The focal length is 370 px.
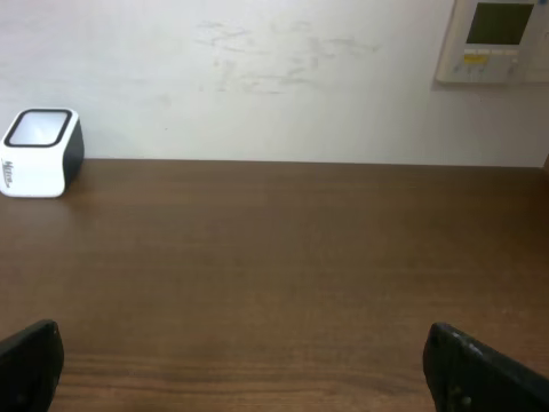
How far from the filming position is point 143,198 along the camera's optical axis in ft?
1.618

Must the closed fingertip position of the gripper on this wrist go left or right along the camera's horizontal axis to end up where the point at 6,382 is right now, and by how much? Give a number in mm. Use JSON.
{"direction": "left", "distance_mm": 45}

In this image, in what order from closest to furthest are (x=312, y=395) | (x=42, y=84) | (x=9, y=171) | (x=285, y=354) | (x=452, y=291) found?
(x=312, y=395)
(x=285, y=354)
(x=452, y=291)
(x=9, y=171)
(x=42, y=84)

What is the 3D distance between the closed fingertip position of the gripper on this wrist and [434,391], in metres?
0.049

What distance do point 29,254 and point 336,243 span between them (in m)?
0.340

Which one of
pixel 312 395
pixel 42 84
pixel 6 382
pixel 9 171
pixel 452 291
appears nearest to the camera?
pixel 6 382

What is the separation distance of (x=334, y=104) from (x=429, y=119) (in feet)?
0.535

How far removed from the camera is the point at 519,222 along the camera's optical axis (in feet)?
1.720

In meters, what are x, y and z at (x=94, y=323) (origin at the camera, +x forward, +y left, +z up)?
(0.303, 0.154, -0.100)

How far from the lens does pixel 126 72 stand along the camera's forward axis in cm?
53.8

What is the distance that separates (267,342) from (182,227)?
19.2 cm

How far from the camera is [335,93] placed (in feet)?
1.943

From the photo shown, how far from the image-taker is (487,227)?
50.4 cm

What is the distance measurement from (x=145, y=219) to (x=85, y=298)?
14.0 cm

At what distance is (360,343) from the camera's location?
315 millimetres

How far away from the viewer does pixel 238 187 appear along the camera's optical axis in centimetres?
54.7

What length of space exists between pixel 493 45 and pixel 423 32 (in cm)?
10.7

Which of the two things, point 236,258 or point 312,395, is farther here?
point 236,258

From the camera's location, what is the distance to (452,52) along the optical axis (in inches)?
22.61

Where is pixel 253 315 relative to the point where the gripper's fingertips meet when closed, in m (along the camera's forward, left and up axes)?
(0.235, 0.011, -0.062)

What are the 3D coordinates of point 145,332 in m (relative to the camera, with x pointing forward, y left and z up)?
(0.300, 0.107, -0.105)

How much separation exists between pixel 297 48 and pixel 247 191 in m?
0.225

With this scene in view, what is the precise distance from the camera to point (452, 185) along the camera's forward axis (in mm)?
611

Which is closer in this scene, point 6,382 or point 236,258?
point 6,382

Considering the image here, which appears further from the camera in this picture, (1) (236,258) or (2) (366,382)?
(1) (236,258)

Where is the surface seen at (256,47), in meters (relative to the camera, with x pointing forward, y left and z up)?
(0.544, 0.027, 0.233)

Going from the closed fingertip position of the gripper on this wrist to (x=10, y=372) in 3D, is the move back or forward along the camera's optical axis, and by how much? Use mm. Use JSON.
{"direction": "back", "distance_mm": 24}
